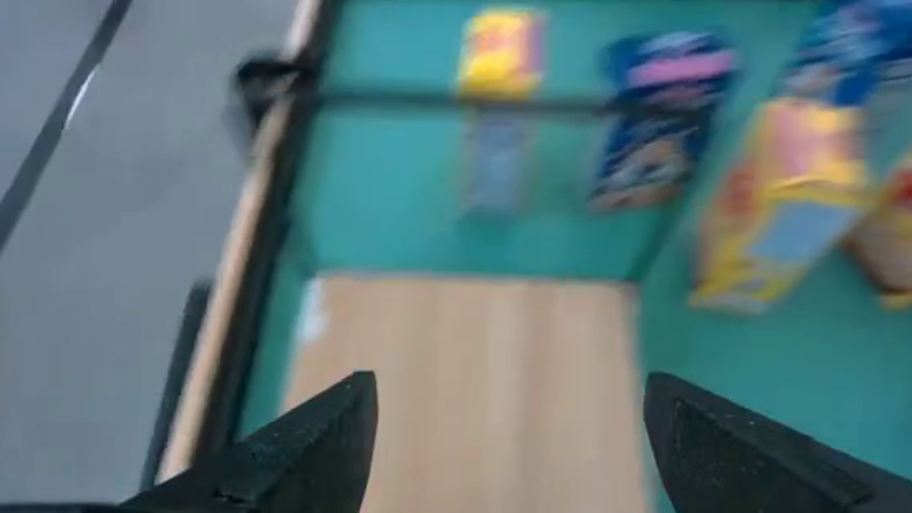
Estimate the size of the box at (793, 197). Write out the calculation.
True span ~ 13.3 cm
Edges: (735, 311), (839, 109)
Apparent span = sqrt((839 - 735)**2 + (311 - 109)**2) = 227 px
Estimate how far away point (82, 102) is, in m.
1.689
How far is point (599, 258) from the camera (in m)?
0.394
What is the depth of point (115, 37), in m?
1.850
